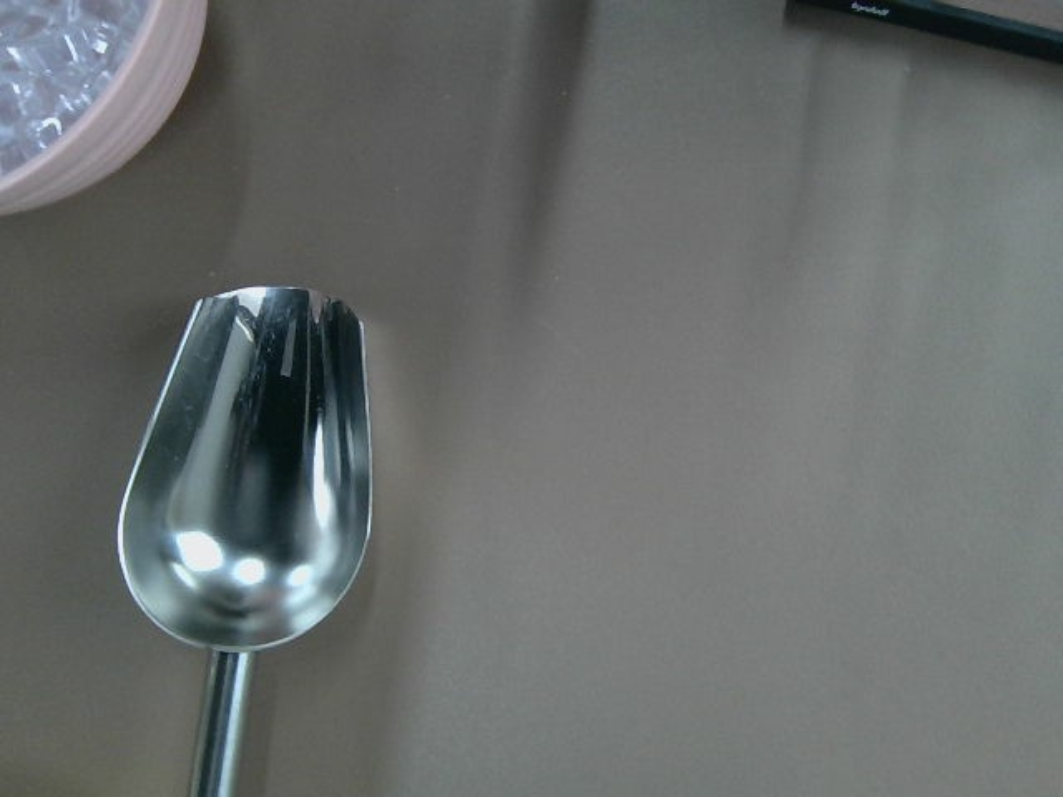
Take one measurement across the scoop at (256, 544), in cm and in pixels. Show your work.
True span ≈ 9.6 cm
Opposite edges: (124, 500), (354, 577)
Apparent span = √((354 − 124)² + (577 − 500)²) = 243 px
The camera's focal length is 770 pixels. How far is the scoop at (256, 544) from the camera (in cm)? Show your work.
Depth = focal length × true span ÷ apparent span = 770 × 9.6 ÷ 243 = 30.4 cm
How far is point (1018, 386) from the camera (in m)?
0.332
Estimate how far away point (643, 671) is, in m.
0.337
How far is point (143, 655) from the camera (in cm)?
33.8
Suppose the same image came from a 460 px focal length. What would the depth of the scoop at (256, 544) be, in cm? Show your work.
Depth = focal length × true span ÷ apparent span = 460 × 9.6 ÷ 243 = 18.2 cm
